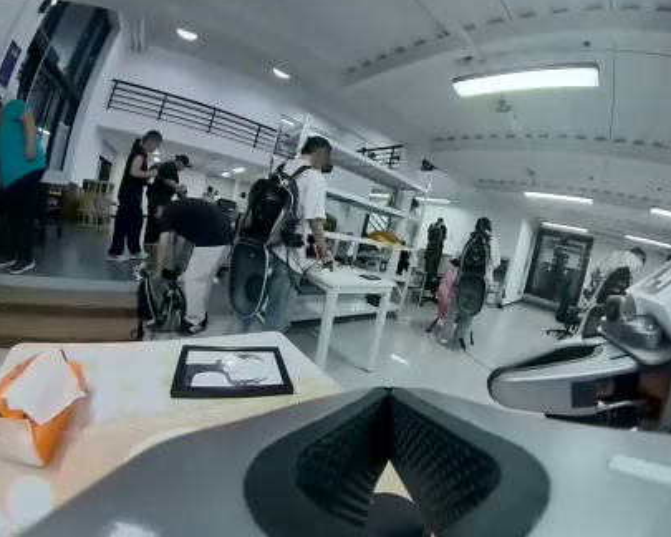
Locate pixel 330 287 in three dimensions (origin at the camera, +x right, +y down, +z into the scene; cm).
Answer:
(-3.2, 11.6, 153.5)

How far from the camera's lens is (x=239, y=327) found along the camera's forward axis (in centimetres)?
161.7

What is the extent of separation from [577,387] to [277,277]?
151.6 cm

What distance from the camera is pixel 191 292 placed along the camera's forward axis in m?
1.99

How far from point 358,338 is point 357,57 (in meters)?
2.99

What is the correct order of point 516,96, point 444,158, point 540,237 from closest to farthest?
point 516,96 → point 444,158 → point 540,237

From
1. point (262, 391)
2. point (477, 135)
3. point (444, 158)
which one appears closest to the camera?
point (262, 391)

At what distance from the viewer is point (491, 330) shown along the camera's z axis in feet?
10.99

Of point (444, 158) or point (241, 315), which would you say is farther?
point (444, 158)

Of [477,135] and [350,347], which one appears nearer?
[350,347]

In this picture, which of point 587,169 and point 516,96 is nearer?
point 516,96

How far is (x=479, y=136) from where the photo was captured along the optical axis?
2.96 metres

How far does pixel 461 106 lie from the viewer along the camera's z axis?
2.44m

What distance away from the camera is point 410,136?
135.12 inches

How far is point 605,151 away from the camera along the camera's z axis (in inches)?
67.31

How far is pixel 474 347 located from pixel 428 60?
124.68 inches

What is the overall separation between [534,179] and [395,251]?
3.02m

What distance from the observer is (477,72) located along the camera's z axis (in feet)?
5.64

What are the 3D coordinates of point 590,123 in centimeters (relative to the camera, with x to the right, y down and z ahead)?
(267.5, -162.6, 160.6)

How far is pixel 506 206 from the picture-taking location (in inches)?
176.53

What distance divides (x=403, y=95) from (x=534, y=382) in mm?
3368

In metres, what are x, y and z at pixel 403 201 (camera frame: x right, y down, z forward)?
(0.951, -0.972, 3.414)

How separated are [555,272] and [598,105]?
13.663 feet
